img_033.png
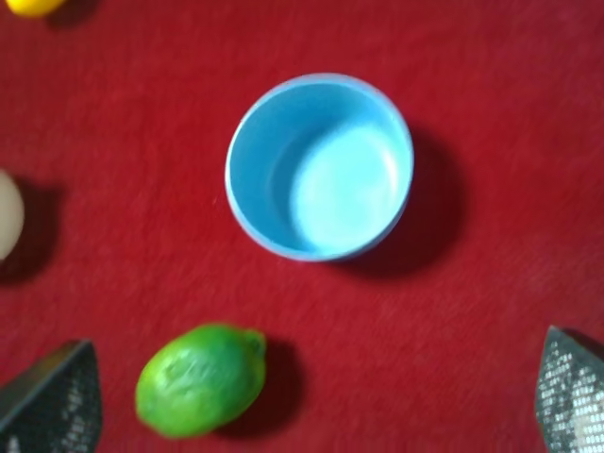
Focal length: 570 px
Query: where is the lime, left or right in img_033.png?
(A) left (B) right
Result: (A)
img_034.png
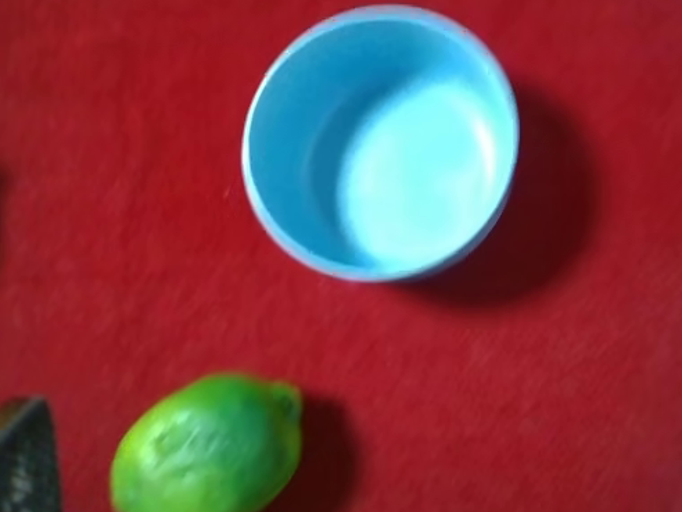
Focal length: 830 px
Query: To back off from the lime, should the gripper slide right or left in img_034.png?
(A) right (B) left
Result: (A)
